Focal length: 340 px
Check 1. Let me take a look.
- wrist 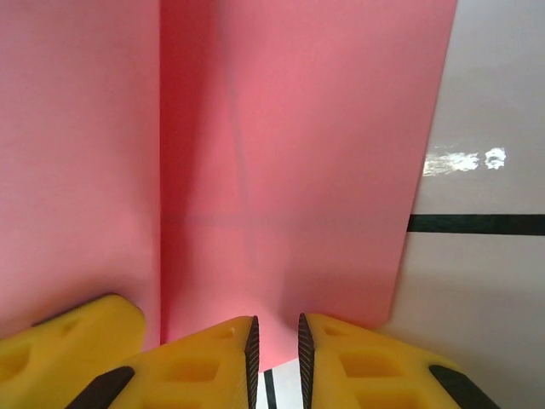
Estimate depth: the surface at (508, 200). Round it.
0.06 m
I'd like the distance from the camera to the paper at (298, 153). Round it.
0.09 m
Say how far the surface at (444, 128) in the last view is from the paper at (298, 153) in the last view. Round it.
0.03 m
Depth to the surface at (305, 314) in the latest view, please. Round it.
0.09 m
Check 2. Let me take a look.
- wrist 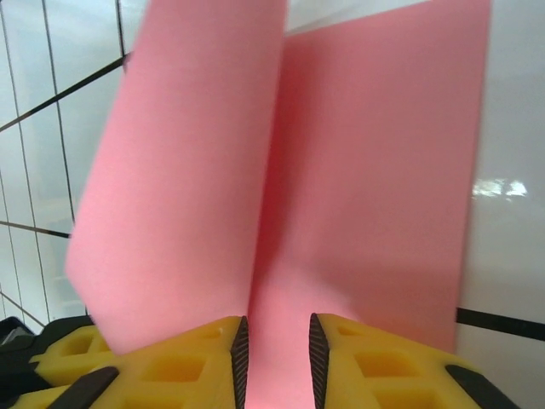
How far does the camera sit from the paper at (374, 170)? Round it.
0.09 m
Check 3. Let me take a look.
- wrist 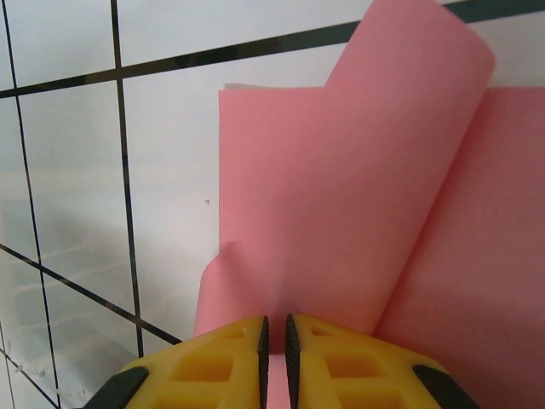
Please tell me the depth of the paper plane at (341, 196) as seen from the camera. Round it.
0.08 m
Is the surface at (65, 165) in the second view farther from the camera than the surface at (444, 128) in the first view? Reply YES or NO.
YES
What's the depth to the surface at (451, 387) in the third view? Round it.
0.06 m
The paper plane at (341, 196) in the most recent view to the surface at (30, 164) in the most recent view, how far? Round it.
0.18 m
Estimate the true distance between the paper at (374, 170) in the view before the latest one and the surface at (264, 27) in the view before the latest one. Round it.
0.05 m
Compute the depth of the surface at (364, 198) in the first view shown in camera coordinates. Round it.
0.08 m
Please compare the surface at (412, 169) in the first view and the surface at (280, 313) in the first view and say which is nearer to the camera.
The surface at (412, 169) in the first view
